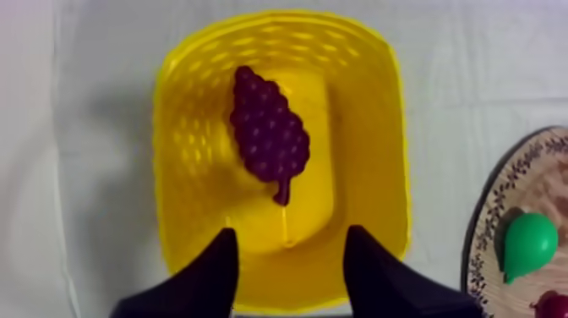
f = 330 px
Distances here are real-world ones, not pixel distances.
Euclidean point column 356, row 83–point column 381, row 189: 10.4 centimeters.
grapes pixel: column 270, row 135
point-to-point distance point column 455, row 193–point column 511, row 45: 21.7 centimeters.
